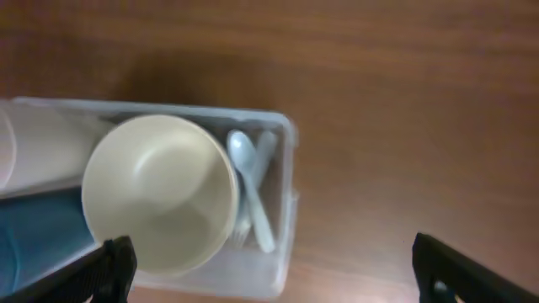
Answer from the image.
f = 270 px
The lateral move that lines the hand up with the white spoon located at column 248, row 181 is 2.6 cm to the left.
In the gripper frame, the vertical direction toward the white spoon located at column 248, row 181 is down.
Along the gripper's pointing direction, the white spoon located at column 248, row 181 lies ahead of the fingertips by 24.1 cm.
